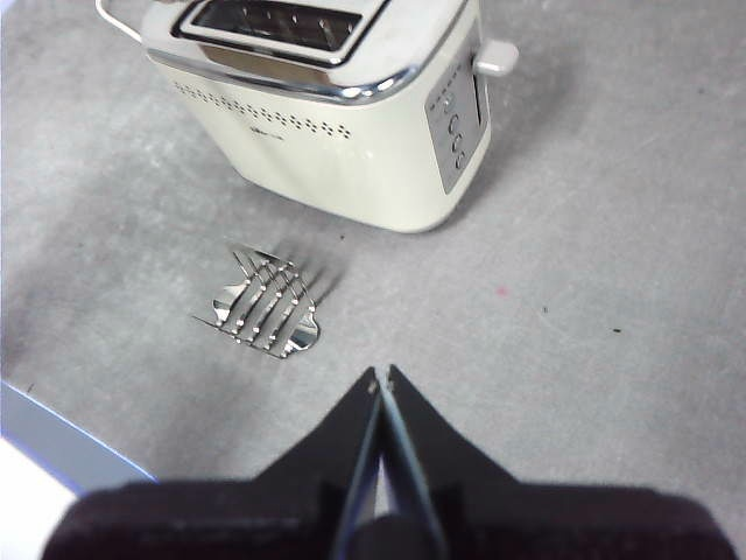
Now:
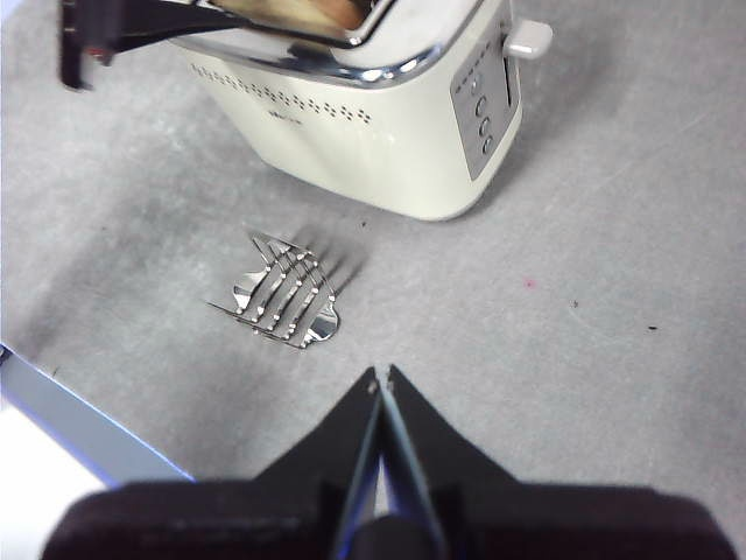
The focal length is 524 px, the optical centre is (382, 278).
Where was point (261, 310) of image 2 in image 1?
[241, 323]
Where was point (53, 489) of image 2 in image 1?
[28, 507]
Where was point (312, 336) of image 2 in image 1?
[292, 346]
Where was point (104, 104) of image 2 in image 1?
[80, 122]
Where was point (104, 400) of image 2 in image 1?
[81, 416]
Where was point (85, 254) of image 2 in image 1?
[61, 270]
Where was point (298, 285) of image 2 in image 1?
[278, 296]
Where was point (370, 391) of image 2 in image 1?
on the gripper
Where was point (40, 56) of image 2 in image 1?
[14, 75]
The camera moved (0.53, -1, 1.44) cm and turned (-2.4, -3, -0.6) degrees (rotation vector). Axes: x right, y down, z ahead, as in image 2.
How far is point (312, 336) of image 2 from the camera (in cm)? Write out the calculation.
Same point in image 1: (292, 346)
Lens distortion: small
With the camera's turn undone = (292, 346) rotated by (2.4, 3, 0.6) degrees = (320, 323)
Shift in y = 323 - 336 = -13 px
Pixels from centre = 323 - 278 = 45 px
Depth = (focal length · move down - pixels from centre · move ahead) / shift = (524 · (-1) - 45 · 1.44) / (-13) = (-524 - 64.8) / (-13) = -588.8 / (-13) = 45.3 cm
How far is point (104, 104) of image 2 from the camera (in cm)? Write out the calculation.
Same point in image 1: (80, 122)
Lens distortion: small
With the camera's turn undone = (80, 122) rotated by (2.4, 3, 0.6) degrees = (114, 100)
Shift in x = 114 - 104 = 10 px
Pixels from centre = 114 - 382 = -268 px
Depth = (focal length · move right - pixels from centre · move ahead) / shift = (524 · 0.53 - (-268) · 1.44) / 10 = (277.72 - (-385.92)) / 10 = 663.64 / 10 = 66.4 cm
